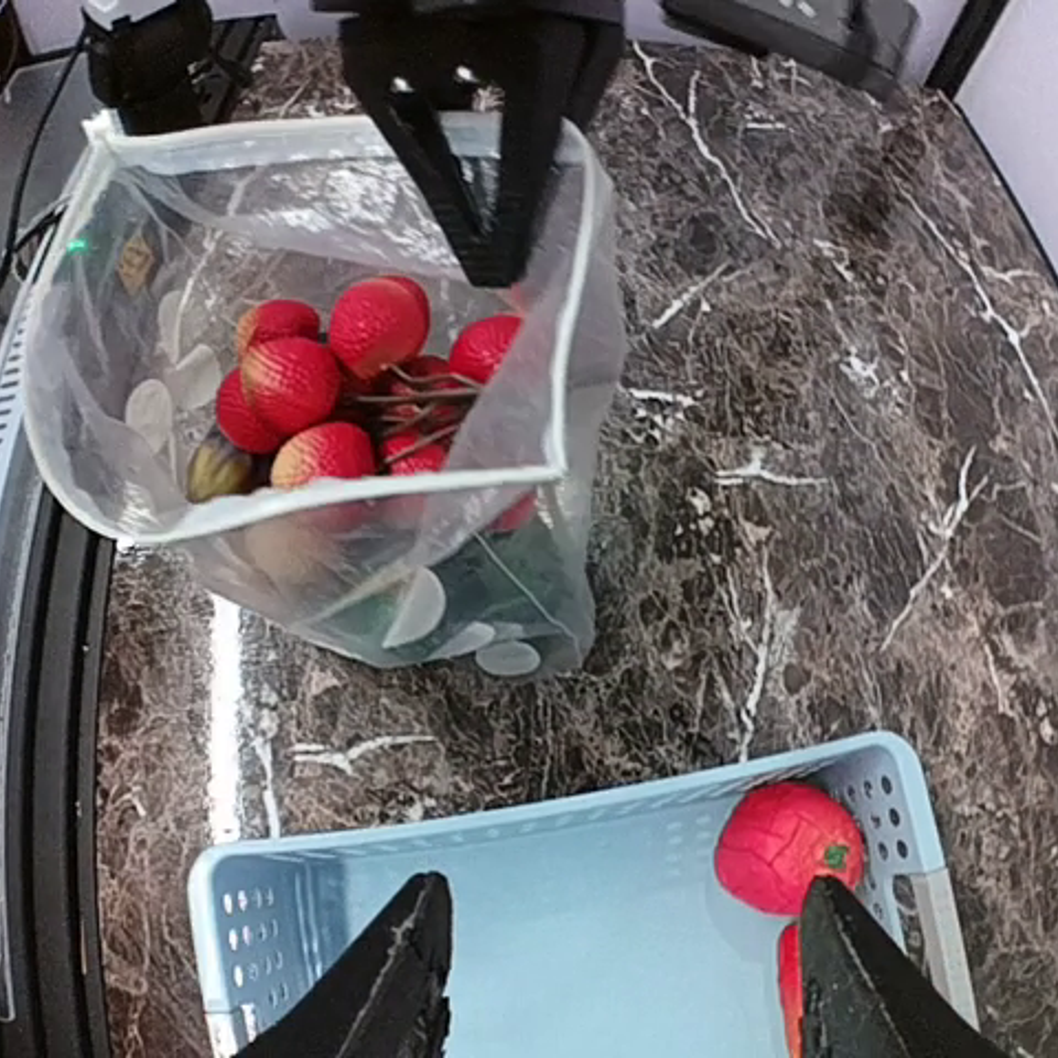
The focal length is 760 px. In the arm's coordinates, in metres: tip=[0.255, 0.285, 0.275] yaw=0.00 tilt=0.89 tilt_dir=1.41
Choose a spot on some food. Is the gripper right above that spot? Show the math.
Food: pixel (787, 836)
Going straight down, the gripper lands at: (520, 871)
Offset right in the picture: about 0.107 m
Offset up in the picture: about 0.014 m
Picture right, in the arm's axes = (cos(yaw), sin(yaw)) = (cos(0.00), sin(0.00)) = (1.000, 0.000)
Picture up, in the arm's axes = (-sin(yaw), cos(yaw)) = (0.000, 1.000)
Move = offset right * picture right + offset up * picture up = 0.107 * (1.000, 0.000) + 0.014 * (0.000, 1.000) = (0.107, 0.014) m
Goal = tip + move = (0.255, 0.285) + (0.107, 0.014) = (0.362, 0.299) m
Distance to move = sqrt(0.107^2 + 0.014^2) = 0.108 m
Lined up (within 0.02 m)? 0.108 >= 0.02, so no
